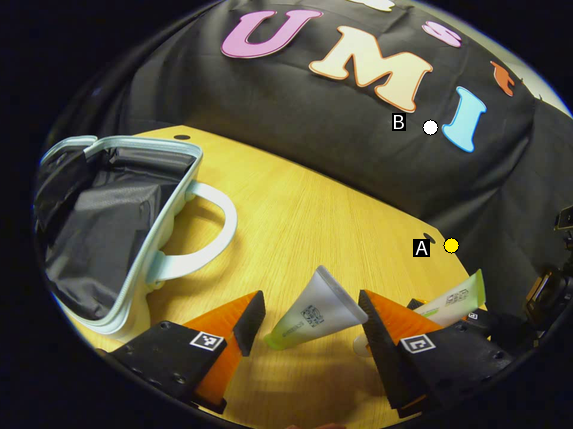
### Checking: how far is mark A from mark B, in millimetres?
563

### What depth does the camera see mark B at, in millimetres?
392

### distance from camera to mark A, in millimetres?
575

